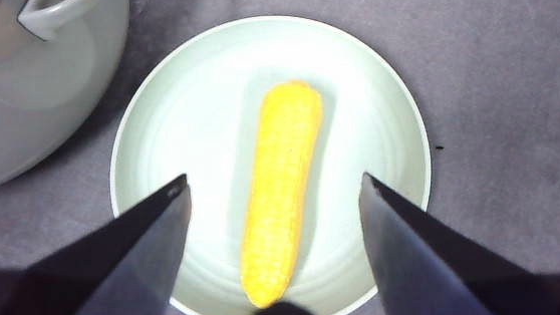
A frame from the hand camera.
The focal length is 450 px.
Which has more distance from the camera: the short yellow-orange corn cob or the shallow pale green plate? Answer: shallow pale green plate
will need to grip the short yellow-orange corn cob, how wide is it
In cm, please. Answer: 3.2
Compute the real length of the short yellow-orange corn cob. In cm, please. Answer: 13.5
